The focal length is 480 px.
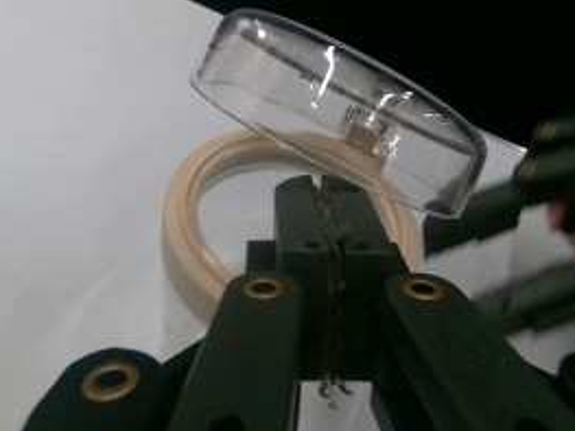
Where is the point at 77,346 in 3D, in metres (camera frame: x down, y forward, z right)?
(0.056, 0.199, -0.089)

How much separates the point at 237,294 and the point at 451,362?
34mm

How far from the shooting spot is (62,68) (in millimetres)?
314

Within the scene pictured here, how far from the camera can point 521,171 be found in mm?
192

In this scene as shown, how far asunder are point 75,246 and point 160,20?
22.3 centimetres

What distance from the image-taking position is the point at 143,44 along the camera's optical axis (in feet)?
1.15

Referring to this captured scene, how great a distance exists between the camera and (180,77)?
0.33 meters

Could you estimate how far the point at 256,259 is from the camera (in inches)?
3.90

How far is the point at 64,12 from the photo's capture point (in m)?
0.36

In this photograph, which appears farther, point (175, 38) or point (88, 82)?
point (175, 38)

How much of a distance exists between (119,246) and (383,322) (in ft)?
0.61

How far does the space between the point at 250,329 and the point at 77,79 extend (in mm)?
295

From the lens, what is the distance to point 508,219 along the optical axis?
7.59 inches

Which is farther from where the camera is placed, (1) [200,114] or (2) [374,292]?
(1) [200,114]

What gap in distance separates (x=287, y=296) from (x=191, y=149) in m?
0.23

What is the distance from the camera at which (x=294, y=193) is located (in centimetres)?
11.4

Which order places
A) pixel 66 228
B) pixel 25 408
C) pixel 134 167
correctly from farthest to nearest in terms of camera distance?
pixel 134 167 > pixel 66 228 > pixel 25 408

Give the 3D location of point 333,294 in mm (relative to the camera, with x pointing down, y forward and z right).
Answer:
(14, 87, 8)

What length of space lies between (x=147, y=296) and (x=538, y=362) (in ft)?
0.66

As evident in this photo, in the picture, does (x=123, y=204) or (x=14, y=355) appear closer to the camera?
(x=14, y=355)

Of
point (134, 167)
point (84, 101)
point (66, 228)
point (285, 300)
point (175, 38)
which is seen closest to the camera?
point (285, 300)

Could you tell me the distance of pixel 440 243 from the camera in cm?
19.6

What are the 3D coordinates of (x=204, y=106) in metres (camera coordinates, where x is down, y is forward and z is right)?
(-0.073, 0.319, -0.056)
